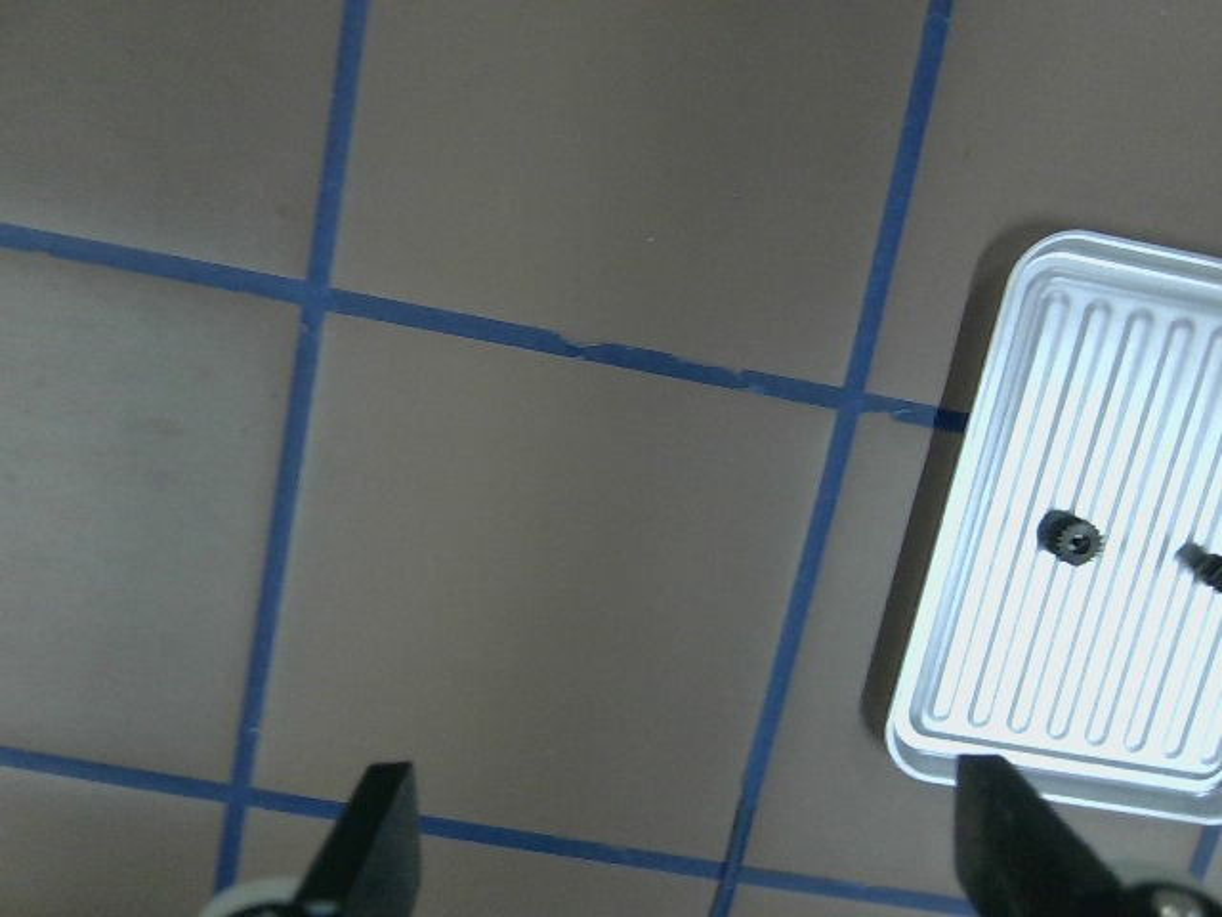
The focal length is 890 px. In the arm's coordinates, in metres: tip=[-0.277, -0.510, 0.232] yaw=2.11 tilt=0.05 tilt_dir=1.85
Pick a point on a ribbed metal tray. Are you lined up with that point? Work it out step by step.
Ribbed metal tray: at (1012, 631)
Spot straight below the gripper: (616, 518)
Error right in the image ~ 0.186 m
Error up in the image ~ -0.059 m
Image right, in the arm's axes = (cos(yaw), sin(yaw)) = (cos(2.11), sin(2.11)) = (-0.513, 0.858)
Image up, in the arm's axes = (-sin(yaw), cos(yaw)) = (-0.858, -0.513)
Move = error right * image right + error up * image up = 0.186 * (-0.513, 0.858) + (-0.059) * (-0.858, -0.513) = (-0.045, 0.190) m
Goal = tip + move = (-0.277, -0.510) + (-0.045, 0.190) = (-0.322, -0.320) m
Distance to move = sqrt((-0.045)**2 + 0.190**2) = 0.195 m
Lined up (within 0.02 m)? 0.195 >= 0.02, so no
